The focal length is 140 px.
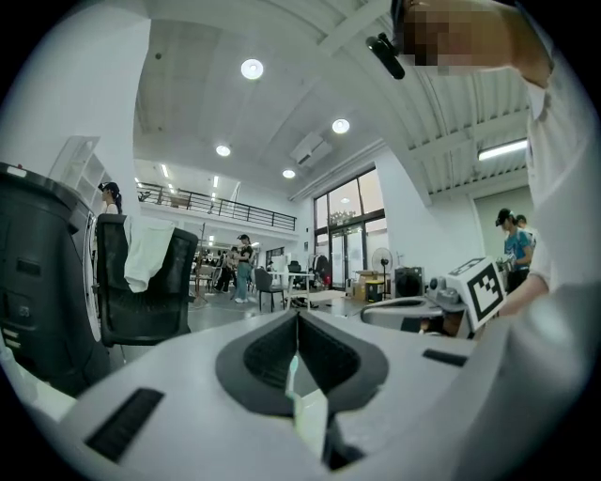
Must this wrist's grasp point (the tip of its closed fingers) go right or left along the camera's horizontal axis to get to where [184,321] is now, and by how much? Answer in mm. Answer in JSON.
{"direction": "left", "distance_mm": 592}

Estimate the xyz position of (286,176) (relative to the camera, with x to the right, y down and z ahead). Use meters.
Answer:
(-0.501, -2.645, 5.553)

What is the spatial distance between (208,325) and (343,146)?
609.6 cm

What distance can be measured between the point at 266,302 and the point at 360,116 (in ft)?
18.694

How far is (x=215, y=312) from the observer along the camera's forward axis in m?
2.084

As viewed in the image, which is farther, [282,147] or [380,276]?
[282,147]

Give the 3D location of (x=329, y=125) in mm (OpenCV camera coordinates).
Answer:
(953, -3629, 3714)

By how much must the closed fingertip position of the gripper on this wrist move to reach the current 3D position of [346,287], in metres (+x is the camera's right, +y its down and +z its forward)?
(1.425, 1.384, 3.882)

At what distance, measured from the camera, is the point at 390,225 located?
349.1 centimetres

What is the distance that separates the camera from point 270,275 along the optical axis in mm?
2321

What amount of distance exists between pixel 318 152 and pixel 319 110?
1423 millimetres

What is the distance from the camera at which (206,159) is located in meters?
4.394

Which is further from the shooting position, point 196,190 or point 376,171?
point 196,190

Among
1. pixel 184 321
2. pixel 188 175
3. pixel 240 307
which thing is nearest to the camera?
pixel 184 321

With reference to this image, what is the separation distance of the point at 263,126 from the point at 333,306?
548.2 cm

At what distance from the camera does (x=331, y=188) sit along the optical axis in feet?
18.701

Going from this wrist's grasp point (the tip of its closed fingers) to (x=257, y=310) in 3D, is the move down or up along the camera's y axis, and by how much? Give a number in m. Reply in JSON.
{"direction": "down", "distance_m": 1.275}

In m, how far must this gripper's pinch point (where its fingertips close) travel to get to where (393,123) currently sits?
2.084

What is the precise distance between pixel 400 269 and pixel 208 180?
277.17 inches

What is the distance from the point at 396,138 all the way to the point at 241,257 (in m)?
3.413

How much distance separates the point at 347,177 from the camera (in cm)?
487.2

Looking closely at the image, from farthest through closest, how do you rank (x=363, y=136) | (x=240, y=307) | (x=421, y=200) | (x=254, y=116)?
(x=363, y=136), (x=254, y=116), (x=421, y=200), (x=240, y=307)

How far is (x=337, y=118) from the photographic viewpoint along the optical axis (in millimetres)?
3466

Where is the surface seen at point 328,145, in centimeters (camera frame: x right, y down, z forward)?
(97.9, -318.4, 418.3)

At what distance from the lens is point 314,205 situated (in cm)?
649.4

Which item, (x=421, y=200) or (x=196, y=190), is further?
(x=196, y=190)

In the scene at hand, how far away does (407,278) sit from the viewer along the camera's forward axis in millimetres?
2472
